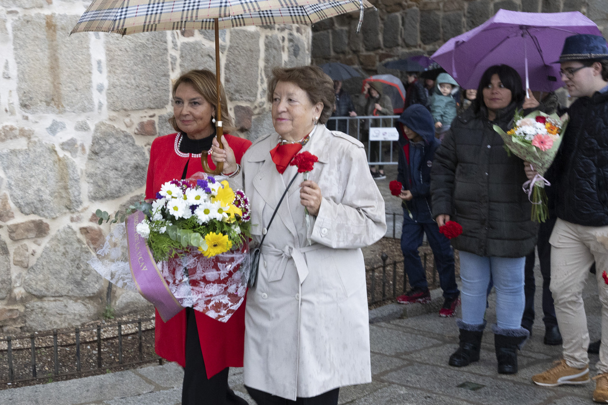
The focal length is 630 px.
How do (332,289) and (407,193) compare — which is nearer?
(332,289)

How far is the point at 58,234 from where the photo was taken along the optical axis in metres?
4.70

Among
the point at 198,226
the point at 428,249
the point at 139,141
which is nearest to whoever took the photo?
the point at 198,226

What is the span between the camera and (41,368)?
13.5ft

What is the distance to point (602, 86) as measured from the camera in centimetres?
374

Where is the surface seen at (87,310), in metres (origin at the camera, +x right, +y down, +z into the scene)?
(-1.66, 0.83, 4.88)

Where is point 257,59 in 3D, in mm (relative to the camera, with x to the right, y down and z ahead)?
(-406, -1255, 5562)

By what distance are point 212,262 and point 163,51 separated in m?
2.79

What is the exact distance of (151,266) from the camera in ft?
8.55

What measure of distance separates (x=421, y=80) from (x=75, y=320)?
373 inches

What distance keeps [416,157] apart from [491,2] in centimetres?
816

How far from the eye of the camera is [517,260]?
413 centimetres

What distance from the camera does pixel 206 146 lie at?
331cm

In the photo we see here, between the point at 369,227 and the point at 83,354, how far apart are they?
102 inches

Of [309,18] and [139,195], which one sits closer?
[309,18]

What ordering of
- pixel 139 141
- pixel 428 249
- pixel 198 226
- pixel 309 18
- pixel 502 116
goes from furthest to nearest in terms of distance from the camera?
pixel 428 249
pixel 139 141
pixel 502 116
pixel 309 18
pixel 198 226

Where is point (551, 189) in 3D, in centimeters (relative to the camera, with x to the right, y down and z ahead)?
(159, -8, 408)

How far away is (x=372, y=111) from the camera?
12602 millimetres

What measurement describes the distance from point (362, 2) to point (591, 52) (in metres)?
1.64

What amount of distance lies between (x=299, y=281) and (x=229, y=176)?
0.67 metres

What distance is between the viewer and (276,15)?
326 centimetres

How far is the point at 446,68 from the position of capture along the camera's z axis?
15.5 feet

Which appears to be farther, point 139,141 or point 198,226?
point 139,141
